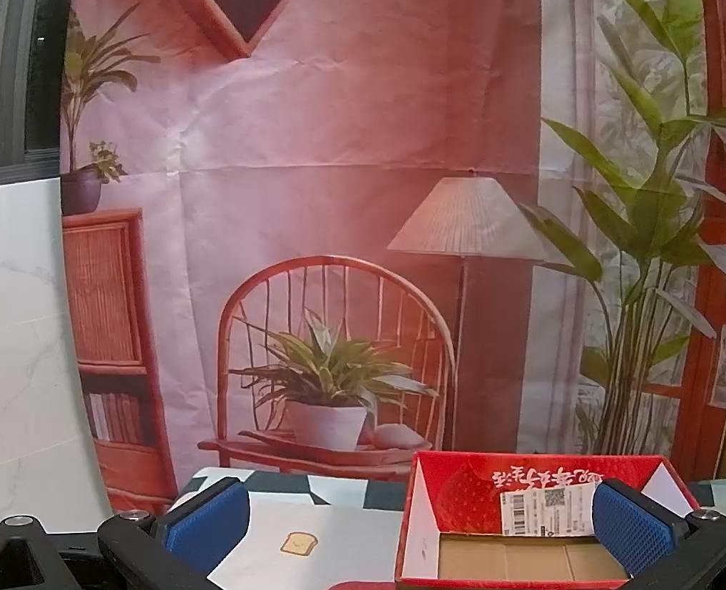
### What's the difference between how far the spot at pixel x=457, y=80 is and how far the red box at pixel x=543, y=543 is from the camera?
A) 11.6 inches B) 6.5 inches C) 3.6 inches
B)

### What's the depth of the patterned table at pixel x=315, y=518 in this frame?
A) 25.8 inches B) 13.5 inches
A)

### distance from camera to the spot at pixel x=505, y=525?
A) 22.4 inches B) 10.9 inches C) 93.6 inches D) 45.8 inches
A)

